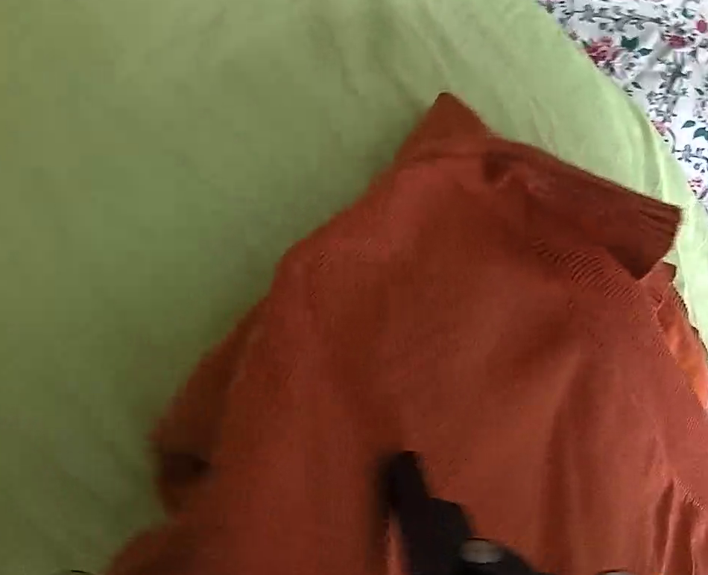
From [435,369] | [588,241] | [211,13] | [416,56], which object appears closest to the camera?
[435,369]

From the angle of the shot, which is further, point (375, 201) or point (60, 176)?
point (375, 201)

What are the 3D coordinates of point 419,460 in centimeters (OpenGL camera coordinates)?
(1.8, -4.7, -11.8)

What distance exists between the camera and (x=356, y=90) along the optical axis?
0.194m

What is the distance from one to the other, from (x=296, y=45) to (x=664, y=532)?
314 millimetres

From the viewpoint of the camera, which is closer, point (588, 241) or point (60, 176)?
point (60, 176)

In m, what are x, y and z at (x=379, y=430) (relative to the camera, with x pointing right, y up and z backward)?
(0.007, -0.040, -0.126)

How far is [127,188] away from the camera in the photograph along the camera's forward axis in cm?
12.6

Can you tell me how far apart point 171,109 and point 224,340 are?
86 mm

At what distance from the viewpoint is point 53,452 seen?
0.287 feet

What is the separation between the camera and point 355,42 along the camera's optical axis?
206mm

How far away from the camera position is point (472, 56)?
0.245m

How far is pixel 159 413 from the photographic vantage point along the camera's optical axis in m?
0.107

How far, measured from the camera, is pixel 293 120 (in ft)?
0.556

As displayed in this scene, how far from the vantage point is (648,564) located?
173mm

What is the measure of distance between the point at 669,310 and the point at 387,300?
21.9 cm

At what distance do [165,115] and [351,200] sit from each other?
7.4 cm

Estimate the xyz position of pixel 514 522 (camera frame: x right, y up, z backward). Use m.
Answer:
(0.058, -0.082, -0.141)

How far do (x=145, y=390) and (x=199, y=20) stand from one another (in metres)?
0.155

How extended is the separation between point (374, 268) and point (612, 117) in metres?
0.272

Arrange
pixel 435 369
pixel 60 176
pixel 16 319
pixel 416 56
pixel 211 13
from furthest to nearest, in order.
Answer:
pixel 416 56
pixel 211 13
pixel 435 369
pixel 60 176
pixel 16 319

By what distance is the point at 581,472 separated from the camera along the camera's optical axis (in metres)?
0.162

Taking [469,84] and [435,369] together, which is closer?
[435,369]
